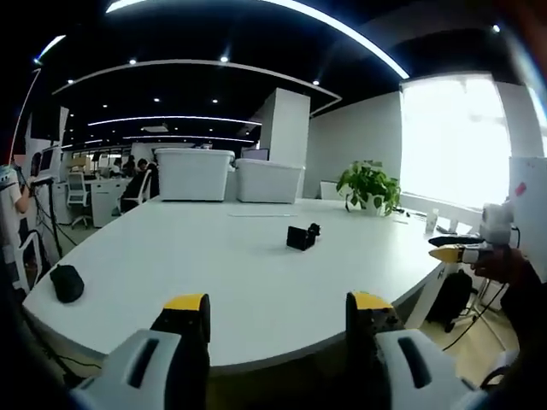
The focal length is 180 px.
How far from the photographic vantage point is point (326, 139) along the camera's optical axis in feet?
12.949

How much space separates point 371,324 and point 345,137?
3828mm

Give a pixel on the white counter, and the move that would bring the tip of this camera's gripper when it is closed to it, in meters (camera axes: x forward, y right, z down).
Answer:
[213, 281], offset (0.123, -0.098, 0.061)

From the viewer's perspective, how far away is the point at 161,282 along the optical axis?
0.213m

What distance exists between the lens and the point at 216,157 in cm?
86.2

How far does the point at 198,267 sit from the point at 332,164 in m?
3.845

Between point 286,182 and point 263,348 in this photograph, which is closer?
point 263,348

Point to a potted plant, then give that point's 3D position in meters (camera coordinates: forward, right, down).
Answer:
(367, 185), at (0.938, 0.506, -0.127)

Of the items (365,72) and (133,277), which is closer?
(133,277)

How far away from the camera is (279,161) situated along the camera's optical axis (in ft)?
10.301

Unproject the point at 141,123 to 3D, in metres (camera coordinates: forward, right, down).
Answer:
(3.876, -4.220, -2.598)

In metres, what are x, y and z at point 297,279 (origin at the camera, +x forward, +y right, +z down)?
(0.282, 0.031, 0.118)

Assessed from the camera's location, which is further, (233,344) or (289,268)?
(289,268)

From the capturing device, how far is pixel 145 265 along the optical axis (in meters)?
0.242

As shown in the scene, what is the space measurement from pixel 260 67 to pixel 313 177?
9.323 feet

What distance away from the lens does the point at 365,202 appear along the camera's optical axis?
1.004 meters

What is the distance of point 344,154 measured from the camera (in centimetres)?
338.6

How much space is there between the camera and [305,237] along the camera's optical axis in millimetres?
401

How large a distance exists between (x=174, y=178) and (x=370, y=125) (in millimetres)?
3161
